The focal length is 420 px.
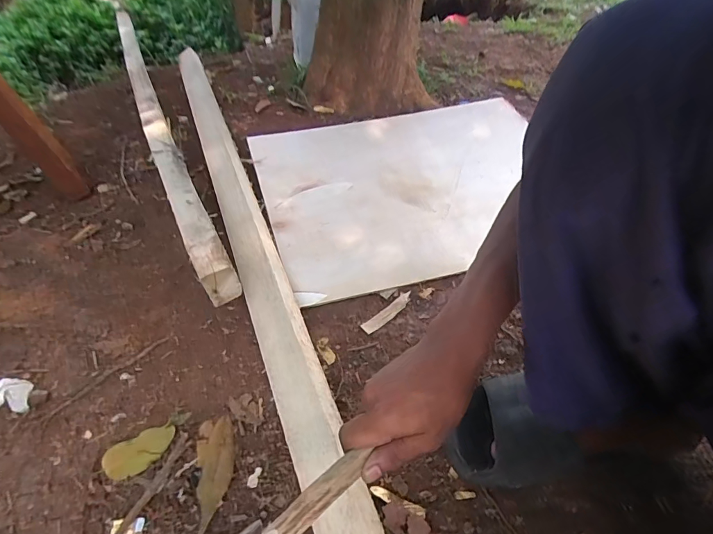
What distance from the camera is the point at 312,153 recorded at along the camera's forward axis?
0.884 m

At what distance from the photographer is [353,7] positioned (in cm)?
95.9

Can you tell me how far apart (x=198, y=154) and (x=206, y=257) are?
0.460 m

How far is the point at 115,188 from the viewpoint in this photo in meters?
0.822

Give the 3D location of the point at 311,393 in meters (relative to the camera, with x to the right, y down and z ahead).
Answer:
(-0.049, 0.138, 0.461)

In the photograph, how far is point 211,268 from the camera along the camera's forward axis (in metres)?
0.513

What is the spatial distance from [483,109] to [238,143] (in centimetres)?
57.7

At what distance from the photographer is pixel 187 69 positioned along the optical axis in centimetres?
112.1

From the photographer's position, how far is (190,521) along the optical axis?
0.419m

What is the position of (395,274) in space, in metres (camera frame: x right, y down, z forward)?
(0.062, 0.012, 0.655)

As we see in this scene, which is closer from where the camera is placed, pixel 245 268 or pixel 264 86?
pixel 245 268

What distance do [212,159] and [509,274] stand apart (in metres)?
0.673

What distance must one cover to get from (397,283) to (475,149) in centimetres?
42.0

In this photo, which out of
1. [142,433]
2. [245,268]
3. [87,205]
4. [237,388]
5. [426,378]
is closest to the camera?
[426,378]

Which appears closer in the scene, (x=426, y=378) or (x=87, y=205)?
(x=426, y=378)

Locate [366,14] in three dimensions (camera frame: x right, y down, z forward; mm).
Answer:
(26, -604, 999)

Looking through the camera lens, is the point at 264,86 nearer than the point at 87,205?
No

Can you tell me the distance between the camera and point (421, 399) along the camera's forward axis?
1.074ft

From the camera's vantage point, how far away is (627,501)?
42.5 centimetres

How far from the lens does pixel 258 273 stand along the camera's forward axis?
1.949 feet

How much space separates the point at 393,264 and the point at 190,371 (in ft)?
1.080

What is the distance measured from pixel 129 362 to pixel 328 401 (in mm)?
277

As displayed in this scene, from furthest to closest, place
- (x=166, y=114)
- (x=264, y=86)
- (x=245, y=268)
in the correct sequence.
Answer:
(x=264, y=86) → (x=166, y=114) → (x=245, y=268)
